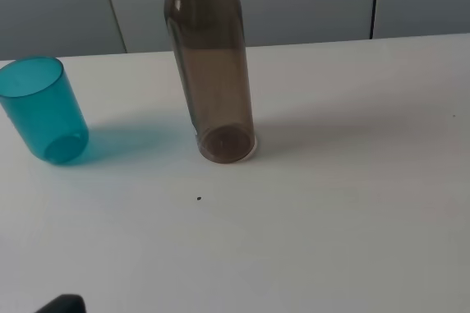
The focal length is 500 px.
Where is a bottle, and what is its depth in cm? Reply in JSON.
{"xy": [215, 75], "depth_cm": 45.1}
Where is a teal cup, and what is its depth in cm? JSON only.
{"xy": [43, 108], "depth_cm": 49.3}
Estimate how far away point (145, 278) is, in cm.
43.2
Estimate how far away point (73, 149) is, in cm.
54.0
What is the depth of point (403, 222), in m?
0.456
